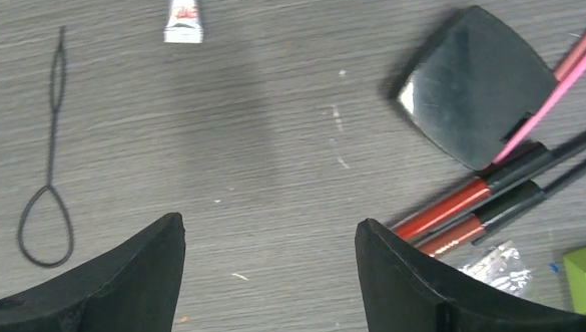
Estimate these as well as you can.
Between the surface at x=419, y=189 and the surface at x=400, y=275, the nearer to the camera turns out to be the surface at x=400, y=275.
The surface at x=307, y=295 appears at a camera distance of 27 centimetres.
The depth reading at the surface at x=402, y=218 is 26 centimetres.
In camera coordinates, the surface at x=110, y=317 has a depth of 8 centimetres.
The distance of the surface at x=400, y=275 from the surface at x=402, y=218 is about 17 centimetres.
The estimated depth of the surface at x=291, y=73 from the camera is 24 centimetres.
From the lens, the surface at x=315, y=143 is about 25 centimetres away.
